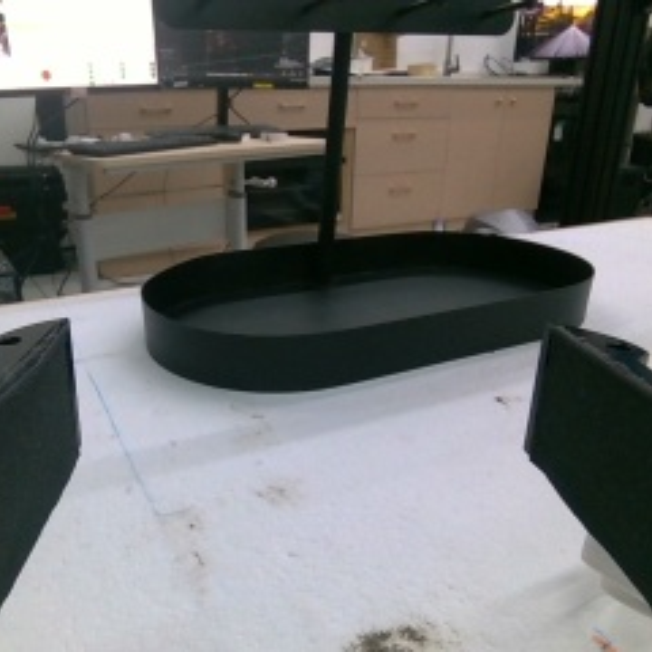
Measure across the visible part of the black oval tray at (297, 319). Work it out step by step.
Physical size: about 25.8 cm
Edges: (148, 335), (591, 284)
Apparent size = sqrt((591 - 148)^2 + (335 - 284)^2) = 446 px
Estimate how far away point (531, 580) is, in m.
0.18
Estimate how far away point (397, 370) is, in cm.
30.8
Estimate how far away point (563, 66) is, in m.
3.69
